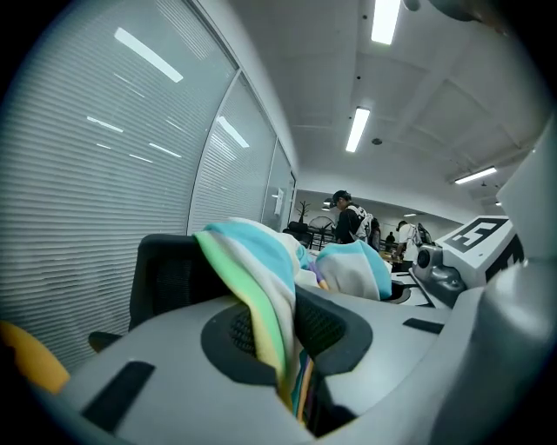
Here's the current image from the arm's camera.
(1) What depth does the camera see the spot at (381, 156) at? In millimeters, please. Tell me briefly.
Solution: It's about 2717 mm away.
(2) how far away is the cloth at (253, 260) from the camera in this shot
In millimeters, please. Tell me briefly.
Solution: Around 95 mm.
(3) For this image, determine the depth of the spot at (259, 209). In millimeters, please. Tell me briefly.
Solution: Roughly 1608 mm from the viewpoint.
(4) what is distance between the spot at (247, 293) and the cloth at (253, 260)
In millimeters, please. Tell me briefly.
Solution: approx 24 mm
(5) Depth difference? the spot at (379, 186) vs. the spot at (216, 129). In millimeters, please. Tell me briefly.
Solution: I'd say 2170 mm.
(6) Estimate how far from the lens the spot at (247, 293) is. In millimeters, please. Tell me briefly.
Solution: Roughly 84 mm from the viewpoint.
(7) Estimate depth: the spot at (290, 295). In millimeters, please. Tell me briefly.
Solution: About 94 mm.
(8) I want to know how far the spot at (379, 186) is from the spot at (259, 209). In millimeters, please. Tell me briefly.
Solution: It's about 3190 mm.
